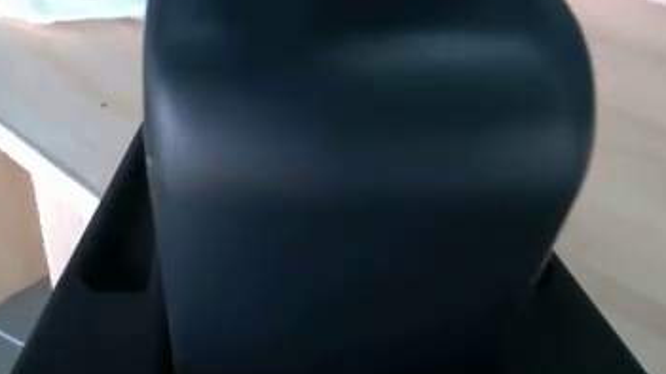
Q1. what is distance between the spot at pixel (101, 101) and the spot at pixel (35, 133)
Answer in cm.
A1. 5 centimeters

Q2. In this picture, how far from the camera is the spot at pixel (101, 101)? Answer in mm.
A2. 360 millimeters

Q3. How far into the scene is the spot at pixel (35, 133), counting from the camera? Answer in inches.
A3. 13 inches

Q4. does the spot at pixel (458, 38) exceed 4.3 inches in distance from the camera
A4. No

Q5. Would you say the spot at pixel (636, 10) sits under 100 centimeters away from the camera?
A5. Yes

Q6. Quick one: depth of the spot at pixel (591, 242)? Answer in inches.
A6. 12 inches

